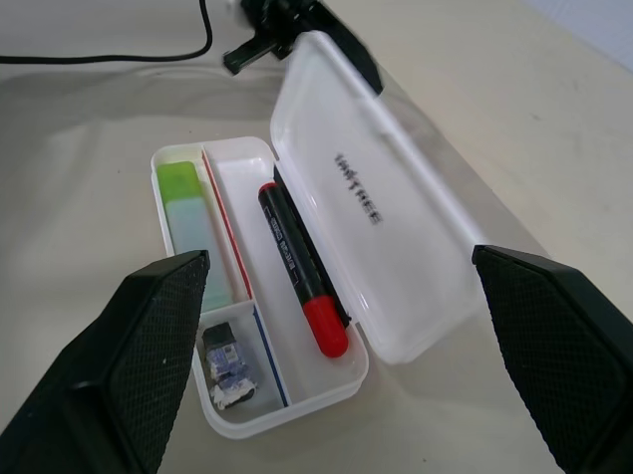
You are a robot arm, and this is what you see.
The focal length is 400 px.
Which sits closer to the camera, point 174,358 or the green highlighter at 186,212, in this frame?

Point 174,358

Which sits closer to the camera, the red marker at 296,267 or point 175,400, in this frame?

Point 175,400

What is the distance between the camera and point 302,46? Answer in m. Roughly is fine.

Approximately 0.23 metres

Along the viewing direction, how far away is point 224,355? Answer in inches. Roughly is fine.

Approximately 8 inches

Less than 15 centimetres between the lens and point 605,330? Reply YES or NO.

YES

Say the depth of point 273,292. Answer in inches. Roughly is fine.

Approximately 10 inches

